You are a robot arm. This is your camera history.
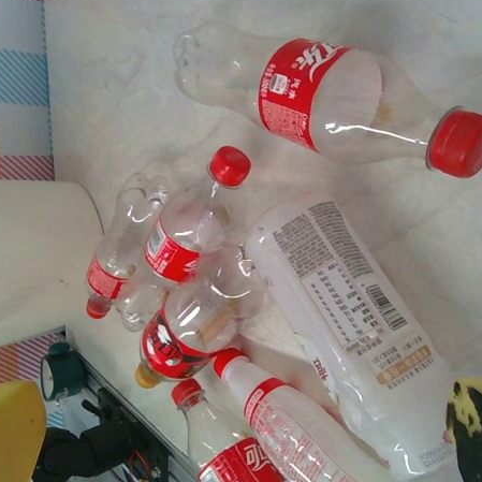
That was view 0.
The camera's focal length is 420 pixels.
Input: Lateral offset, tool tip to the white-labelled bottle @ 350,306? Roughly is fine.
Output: Right: 0.06 m.
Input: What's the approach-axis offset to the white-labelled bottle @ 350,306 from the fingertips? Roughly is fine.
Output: Roughly 0.13 m.
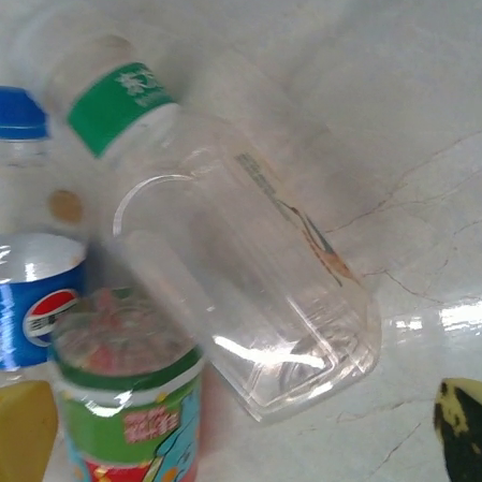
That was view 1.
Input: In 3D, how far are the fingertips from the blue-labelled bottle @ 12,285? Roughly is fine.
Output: Roughly 0.12 m.
